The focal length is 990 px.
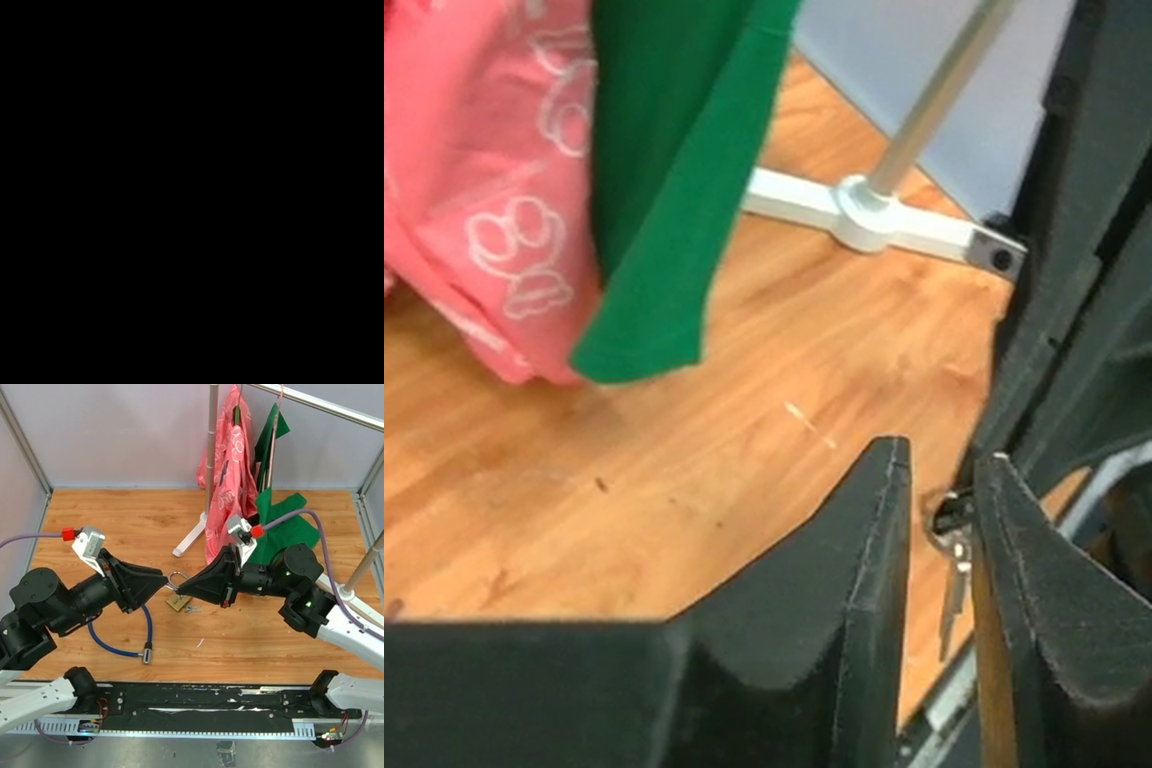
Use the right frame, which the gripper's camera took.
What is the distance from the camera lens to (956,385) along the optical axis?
723 millimetres

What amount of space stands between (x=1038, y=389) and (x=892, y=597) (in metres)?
0.073

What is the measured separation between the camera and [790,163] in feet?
2.592

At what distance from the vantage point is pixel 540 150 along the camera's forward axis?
1.416ft

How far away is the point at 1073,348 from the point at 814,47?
83.2cm

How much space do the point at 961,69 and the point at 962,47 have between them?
1.9 cm

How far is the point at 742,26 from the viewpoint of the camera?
375mm

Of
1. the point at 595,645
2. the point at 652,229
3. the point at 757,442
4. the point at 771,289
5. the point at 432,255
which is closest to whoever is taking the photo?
the point at 595,645

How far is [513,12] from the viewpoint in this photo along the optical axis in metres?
0.363

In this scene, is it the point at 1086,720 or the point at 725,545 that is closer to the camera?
the point at 1086,720

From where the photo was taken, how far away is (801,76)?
34.08 inches

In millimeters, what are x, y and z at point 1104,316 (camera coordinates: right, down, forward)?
(60, -12, 168)

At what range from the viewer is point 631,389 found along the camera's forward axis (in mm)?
618

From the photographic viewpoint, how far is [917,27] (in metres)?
0.862

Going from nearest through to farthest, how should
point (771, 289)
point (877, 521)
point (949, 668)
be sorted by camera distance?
point (877, 521) → point (949, 668) → point (771, 289)

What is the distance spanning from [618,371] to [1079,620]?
1.278 ft

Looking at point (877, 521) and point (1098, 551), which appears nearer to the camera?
point (877, 521)

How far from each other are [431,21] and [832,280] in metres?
0.408

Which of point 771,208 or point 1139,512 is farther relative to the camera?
point 771,208

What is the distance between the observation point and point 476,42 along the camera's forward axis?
0.368 m

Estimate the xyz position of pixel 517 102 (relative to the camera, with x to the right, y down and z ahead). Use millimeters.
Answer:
(-96, -111, 405)

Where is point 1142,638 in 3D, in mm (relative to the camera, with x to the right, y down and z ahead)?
(30, 21, 76)

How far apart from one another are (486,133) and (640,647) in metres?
0.403
